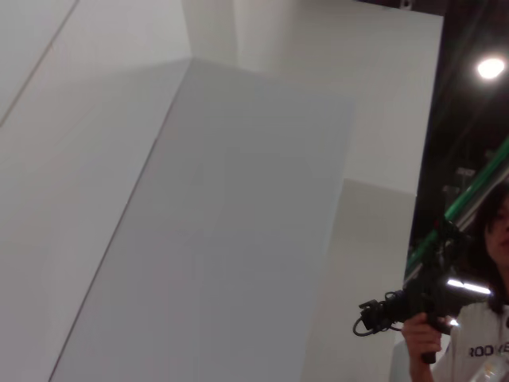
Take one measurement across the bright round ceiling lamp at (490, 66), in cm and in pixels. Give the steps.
Physical span ~ 14.7 cm
Edges: (486, 58), (496, 77)
Span in pixels = sqrt((496 - 486)**2 + (77 - 58)**2) = 21 px
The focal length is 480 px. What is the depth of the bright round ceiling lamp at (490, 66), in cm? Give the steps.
Depth = focal length * physical span / span in pixels = 480 * 14.7 / 21 = 336.0 cm
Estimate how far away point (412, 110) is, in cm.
216.9
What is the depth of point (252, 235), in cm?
88.6
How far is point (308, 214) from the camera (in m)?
0.91
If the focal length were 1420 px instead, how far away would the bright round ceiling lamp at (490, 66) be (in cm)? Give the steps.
Depth = focal length * physical span / span in pixels = 1420 * 14.7 / 21 = 994.0 cm
